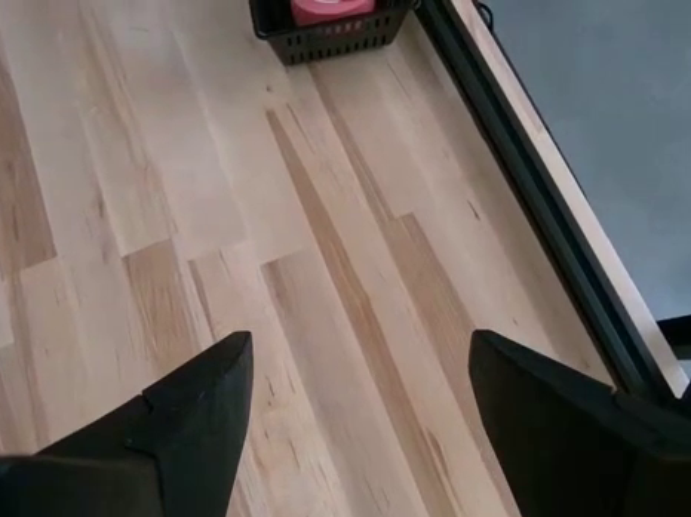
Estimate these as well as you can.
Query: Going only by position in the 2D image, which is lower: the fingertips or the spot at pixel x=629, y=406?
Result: the spot at pixel x=629, y=406
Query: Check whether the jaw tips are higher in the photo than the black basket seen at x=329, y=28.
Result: no
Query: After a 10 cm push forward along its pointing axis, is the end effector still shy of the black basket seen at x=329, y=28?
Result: yes
